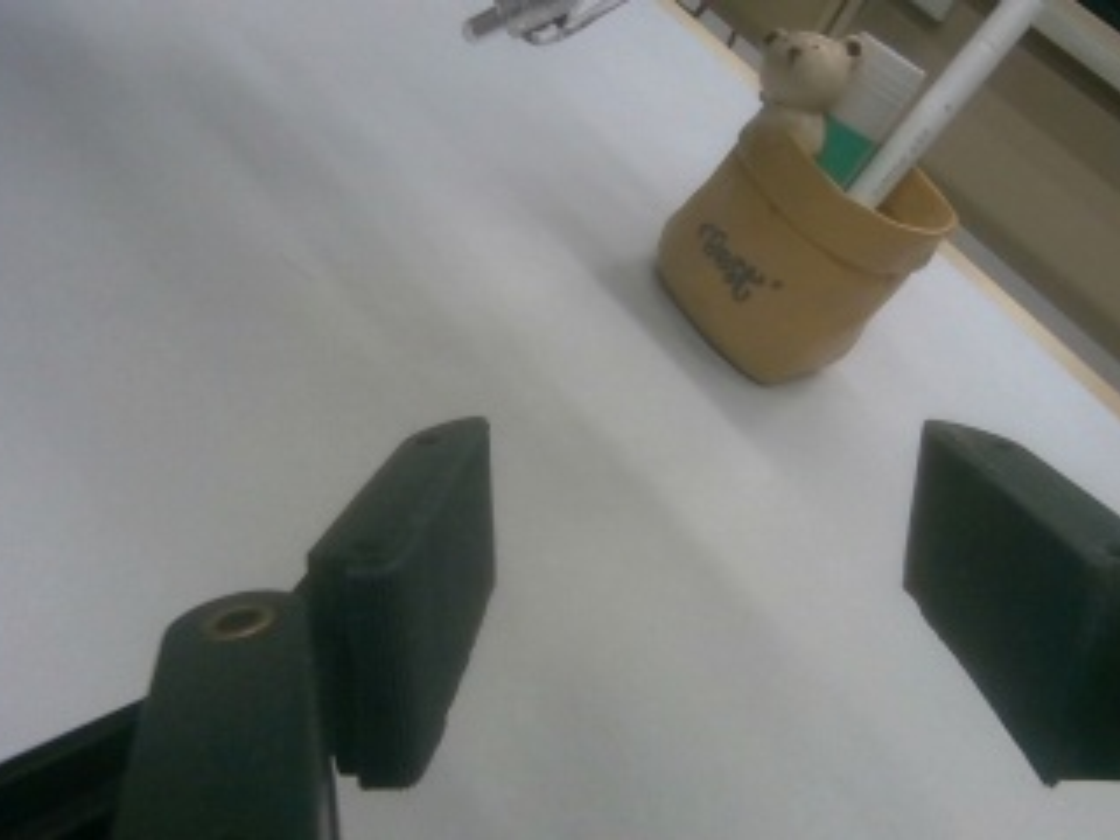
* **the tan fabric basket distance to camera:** 254 mm.
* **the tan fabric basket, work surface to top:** 76 mm.
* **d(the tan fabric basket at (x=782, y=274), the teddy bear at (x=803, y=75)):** 61 mm.
